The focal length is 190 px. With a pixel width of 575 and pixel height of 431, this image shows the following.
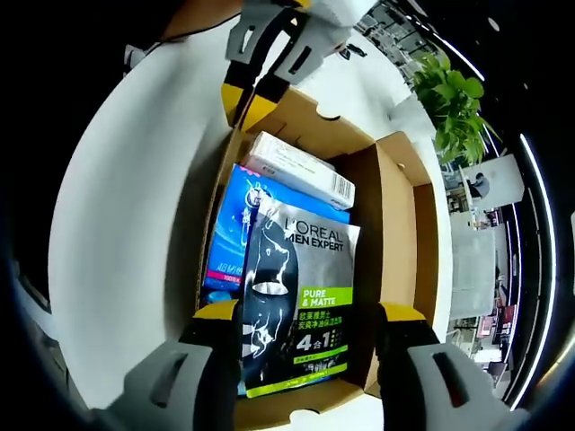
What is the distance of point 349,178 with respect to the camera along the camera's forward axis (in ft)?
0.749

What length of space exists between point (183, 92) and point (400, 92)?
103.4 centimetres

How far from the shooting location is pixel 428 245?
0.853ft

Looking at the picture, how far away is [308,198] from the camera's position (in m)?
0.179

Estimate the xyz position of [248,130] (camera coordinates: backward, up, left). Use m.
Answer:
(-0.203, 0.104, 0.062)

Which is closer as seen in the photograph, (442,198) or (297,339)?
(297,339)

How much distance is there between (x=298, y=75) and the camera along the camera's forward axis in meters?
0.116

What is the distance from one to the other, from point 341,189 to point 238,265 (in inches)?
4.95

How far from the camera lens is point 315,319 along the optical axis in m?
0.147

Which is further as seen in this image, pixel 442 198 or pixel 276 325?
pixel 442 198

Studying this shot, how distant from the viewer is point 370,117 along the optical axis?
41.8 centimetres

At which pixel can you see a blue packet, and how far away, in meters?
(230, 242), 0.127 meters

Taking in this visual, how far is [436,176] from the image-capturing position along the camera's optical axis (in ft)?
2.338

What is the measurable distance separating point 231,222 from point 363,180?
0.156 m

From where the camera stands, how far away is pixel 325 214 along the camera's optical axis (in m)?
0.185

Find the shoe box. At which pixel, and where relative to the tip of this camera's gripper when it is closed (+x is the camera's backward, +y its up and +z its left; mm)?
(395, 233), offset (-75, 37, -101)

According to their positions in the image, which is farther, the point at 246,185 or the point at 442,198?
the point at 442,198

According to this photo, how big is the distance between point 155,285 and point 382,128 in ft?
1.864

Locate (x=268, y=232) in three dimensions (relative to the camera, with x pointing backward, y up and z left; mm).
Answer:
(-140, -10, 24)
